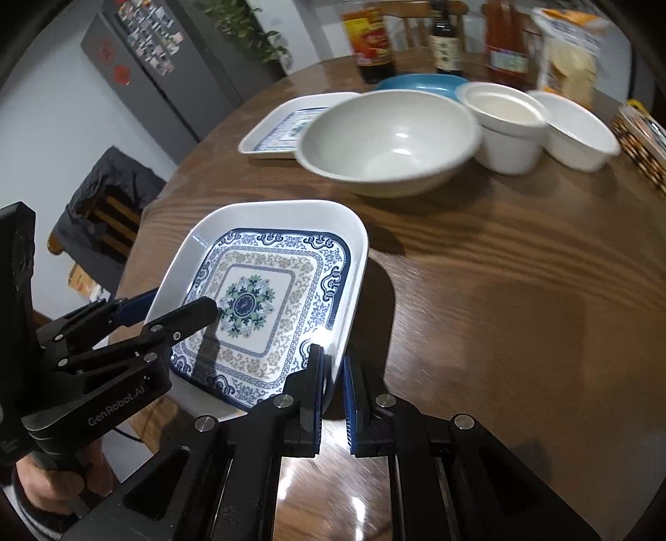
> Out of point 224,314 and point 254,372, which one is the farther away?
point 224,314
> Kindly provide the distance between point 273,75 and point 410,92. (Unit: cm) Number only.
137.5
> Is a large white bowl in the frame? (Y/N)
Y
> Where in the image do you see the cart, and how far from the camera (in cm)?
cart not visible
